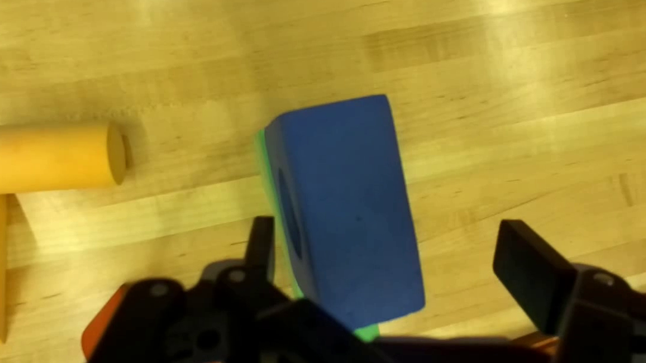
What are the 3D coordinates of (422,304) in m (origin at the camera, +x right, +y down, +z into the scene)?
(0.034, 0.042, 0.149)

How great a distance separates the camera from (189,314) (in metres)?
0.106

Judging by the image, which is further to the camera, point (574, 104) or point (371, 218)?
point (574, 104)

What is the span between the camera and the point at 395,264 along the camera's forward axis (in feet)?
0.475

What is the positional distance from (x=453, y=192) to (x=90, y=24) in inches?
10.26

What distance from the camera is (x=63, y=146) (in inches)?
8.95

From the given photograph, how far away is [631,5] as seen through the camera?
1.106ft

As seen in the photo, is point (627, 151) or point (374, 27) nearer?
point (374, 27)

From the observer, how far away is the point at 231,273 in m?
0.113

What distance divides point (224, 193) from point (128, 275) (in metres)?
0.079

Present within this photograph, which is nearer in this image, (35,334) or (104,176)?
(104,176)

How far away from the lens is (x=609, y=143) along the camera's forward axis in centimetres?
33.7

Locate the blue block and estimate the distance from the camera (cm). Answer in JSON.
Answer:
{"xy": [354, 212], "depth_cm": 14.1}

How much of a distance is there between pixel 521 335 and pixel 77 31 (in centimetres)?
36.7

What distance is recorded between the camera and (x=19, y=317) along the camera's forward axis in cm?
26.0

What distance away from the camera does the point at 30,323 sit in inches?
10.29

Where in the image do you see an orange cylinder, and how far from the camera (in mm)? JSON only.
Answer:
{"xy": [39, 159], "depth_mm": 225}

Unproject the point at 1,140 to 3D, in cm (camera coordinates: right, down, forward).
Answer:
(-16.8, -2.1, 22.4)

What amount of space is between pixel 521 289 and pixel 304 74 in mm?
195
